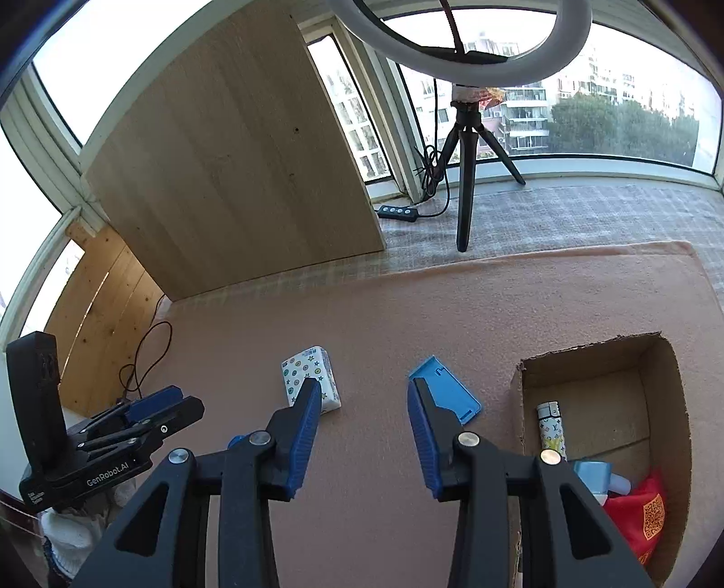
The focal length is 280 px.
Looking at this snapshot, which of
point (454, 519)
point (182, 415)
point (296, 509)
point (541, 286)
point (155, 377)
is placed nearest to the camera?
point (182, 415)

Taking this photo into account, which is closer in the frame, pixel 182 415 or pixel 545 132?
pixel 182 415

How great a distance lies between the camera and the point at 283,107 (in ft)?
0.846

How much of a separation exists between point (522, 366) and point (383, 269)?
242mm

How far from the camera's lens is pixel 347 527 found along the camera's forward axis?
22.0cm

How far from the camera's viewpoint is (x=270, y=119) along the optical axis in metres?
0.270

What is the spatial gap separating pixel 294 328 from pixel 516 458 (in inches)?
13.60

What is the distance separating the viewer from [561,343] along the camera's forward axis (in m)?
0.238

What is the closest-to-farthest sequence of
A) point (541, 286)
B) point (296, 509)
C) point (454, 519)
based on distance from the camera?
point (454, 519), point (296, 509), point (541, 286)

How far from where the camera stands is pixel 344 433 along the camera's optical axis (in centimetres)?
27.8

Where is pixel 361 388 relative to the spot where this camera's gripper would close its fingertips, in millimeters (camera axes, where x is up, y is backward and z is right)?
(-45, -170, -3)

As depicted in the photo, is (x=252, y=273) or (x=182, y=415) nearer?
(x=182, y=415)

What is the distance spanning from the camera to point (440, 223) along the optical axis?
39.2 cm

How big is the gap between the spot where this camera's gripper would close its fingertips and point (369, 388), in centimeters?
17.3

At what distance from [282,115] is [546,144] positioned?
43.8 cm

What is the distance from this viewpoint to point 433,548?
182mm

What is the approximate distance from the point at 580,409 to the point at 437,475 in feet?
0.751

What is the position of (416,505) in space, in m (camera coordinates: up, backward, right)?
(-0.178, -0.213, 0.049)

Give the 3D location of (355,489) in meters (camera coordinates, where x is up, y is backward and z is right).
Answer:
(-0.175, -0.241, -0.007)

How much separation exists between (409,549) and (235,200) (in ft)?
1.600

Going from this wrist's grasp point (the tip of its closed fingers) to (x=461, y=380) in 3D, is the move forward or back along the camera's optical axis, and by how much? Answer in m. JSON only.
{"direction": "forward", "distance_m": 0.135}

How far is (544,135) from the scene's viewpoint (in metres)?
0.337

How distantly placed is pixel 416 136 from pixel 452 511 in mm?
460

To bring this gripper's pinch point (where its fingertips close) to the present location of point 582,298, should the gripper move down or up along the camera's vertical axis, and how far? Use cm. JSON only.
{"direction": "up", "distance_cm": 5.5}

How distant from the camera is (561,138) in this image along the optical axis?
0.329 m

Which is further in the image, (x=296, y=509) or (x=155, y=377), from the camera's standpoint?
(x=155, y=377)

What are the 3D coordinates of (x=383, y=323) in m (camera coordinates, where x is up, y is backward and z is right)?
(-0.011, -0.333, 0.025)
